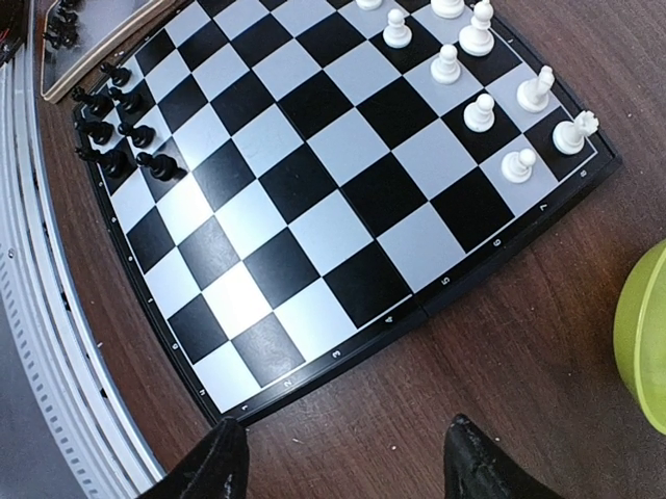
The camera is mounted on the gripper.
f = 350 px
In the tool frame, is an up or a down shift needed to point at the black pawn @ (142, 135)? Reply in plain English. It's up.
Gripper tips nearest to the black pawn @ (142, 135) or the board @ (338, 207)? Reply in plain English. The nearer one: the board.
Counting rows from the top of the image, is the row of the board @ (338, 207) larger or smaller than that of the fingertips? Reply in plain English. The row number is smaller for the board @ (338, 207).
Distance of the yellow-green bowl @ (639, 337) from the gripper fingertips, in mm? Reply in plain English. Looks like 131 mm.
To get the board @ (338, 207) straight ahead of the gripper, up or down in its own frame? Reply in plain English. Shift up.
